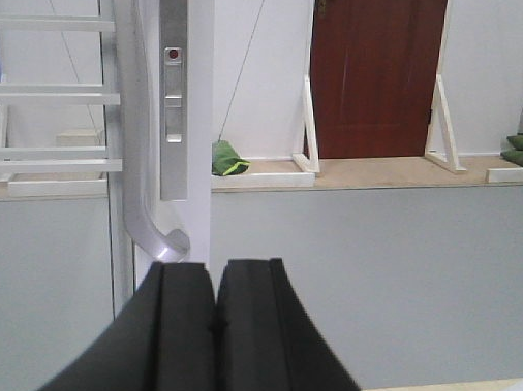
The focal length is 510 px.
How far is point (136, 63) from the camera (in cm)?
45.1
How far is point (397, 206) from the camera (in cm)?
270.1
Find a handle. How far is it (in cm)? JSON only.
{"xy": [131, 95], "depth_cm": 46.9}
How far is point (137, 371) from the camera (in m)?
0.08
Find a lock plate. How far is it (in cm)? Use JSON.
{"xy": [173, 87], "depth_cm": 48.5}
